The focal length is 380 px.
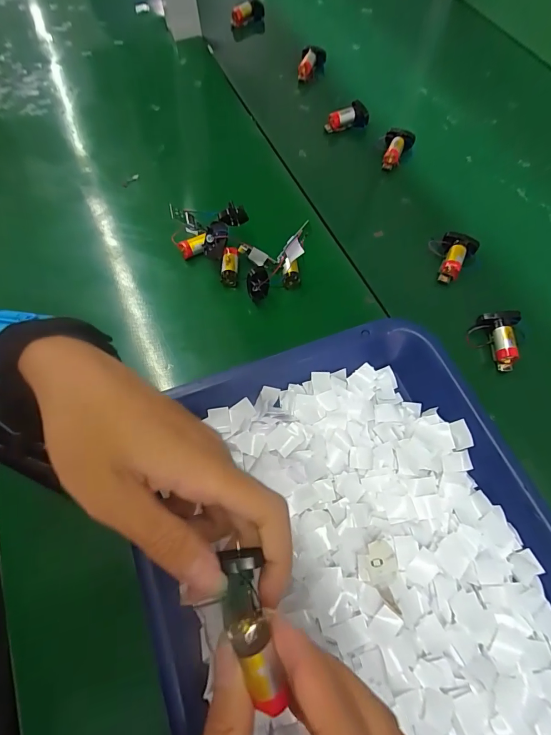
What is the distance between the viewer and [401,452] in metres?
0.273

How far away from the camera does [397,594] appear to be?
0.769 ft

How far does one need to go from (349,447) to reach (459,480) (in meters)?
0.079

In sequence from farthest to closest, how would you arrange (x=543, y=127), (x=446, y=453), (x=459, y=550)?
(x=543, y=127), (x=446, y=453), (x=459, y=550)

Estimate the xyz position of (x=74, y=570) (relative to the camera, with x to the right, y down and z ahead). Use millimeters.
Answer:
(-200, 202, 377)

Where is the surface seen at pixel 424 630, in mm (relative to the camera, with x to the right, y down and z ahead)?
(89, 156, 225)

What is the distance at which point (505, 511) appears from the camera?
25.7 centimetres

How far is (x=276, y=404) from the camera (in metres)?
0.295

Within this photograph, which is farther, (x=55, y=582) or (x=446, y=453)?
(x=55, y=582)

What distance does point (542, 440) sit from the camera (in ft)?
1.361

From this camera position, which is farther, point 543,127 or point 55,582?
point 543,127

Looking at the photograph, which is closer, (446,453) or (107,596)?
(446,453)

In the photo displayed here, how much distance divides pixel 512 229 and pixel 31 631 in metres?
0.607

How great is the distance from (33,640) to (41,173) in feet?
1.492

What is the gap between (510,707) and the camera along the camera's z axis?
0.214 m

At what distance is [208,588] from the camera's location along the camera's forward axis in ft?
0.529

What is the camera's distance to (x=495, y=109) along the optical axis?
0.485 m

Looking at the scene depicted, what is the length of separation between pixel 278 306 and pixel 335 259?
3.08 inches

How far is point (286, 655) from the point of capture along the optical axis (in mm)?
144

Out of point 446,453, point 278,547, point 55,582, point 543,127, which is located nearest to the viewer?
point 278,547

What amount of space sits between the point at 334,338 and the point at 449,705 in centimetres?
23.3

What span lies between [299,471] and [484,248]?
305 millimetres

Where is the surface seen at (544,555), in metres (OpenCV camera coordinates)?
(0.170, 0.119, 0.240)
